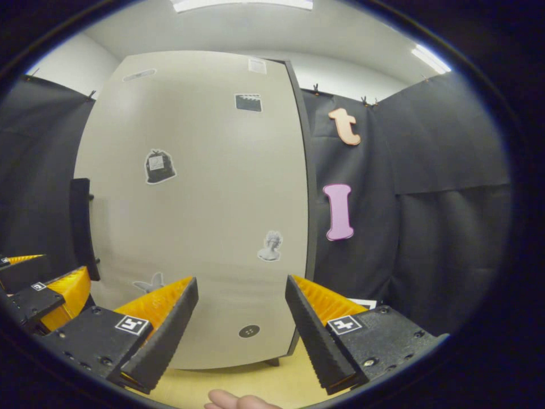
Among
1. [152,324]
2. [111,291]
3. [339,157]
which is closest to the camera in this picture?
[152,324]

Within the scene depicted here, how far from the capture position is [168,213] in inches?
6.46

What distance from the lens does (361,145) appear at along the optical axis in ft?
3.007

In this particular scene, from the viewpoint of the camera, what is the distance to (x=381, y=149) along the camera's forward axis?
0.950m

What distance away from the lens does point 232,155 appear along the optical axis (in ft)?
0.659

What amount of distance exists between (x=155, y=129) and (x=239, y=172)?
4.59 inches

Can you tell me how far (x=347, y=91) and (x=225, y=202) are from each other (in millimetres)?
1582

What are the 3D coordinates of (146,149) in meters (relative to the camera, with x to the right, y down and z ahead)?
(-0.132, -0.070, 0.152)

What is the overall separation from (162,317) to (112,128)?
0.722ft

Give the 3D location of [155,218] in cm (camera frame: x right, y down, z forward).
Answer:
(-11.8, 1.6, 15.7)

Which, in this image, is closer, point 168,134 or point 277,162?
point 168,134

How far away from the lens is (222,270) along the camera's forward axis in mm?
190

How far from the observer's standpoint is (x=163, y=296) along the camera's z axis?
9.0cm

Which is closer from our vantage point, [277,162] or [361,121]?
[277,162]

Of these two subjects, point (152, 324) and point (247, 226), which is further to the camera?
point (247, 226)

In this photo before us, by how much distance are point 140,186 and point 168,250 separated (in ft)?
0.275

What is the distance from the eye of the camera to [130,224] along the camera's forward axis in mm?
141

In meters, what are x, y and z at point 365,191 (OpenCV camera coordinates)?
(0.523, -0.081, 0.915)

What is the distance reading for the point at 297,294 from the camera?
11.4 centimetres

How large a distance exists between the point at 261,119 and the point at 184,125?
0.341ft

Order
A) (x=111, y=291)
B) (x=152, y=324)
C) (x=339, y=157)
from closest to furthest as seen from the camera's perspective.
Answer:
(x=152, y=324) → (x=111, y=291) → (x=339, y=157)

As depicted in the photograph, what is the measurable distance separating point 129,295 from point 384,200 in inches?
45.62

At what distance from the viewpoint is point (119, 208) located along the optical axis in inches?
5.34
